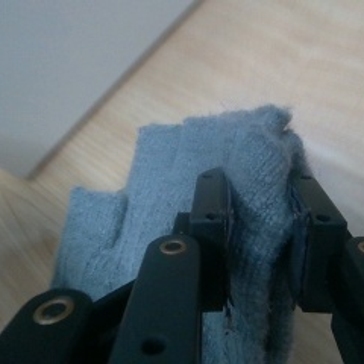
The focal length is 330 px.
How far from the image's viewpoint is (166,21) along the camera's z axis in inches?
9.46

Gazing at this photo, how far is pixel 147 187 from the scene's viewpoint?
10.3 centimetres

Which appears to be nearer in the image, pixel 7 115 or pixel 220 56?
pixel 7 115

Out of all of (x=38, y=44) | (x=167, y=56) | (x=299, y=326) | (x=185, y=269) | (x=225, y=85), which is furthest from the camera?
(x=167, y=56)

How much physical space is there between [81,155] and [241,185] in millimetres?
162

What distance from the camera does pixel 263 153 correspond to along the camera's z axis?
0.088 metres

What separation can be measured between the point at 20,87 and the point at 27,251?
0.094 meters

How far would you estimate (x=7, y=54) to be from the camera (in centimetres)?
18.1

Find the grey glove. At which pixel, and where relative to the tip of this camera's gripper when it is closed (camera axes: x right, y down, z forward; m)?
[255, 175], offset (-0.003, -0.008, -0.025)

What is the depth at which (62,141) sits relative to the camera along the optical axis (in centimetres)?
23.4

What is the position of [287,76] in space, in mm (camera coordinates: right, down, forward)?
(66, -66, 199)

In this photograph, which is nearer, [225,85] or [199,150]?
[199,150]

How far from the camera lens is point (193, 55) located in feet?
0.762

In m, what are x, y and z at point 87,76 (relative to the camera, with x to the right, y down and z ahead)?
(-0.060, -0.067, 0.218)

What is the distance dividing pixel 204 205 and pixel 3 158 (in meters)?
0.177

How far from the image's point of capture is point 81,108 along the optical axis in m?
0.228

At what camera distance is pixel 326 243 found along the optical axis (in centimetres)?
6.7

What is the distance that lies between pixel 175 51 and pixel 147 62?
22 mm
